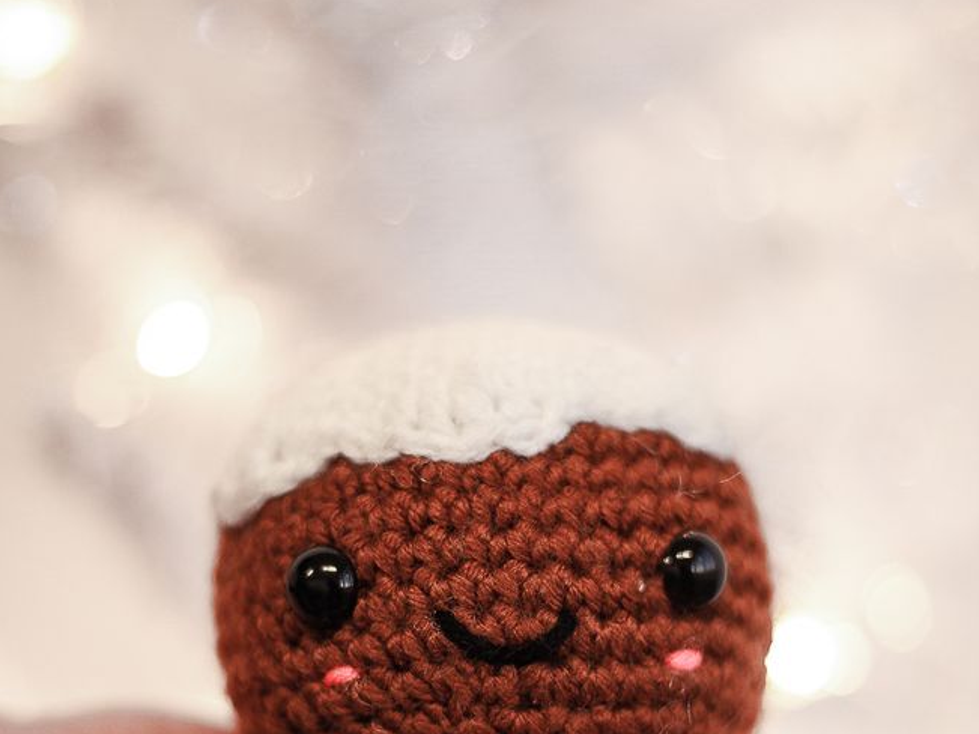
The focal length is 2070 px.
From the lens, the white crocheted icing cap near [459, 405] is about 0.29m away.
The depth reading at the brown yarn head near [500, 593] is 0.28m.
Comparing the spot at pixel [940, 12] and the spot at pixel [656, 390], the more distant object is the spot at pixel [940, 12].
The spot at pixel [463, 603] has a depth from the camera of 0.28m.
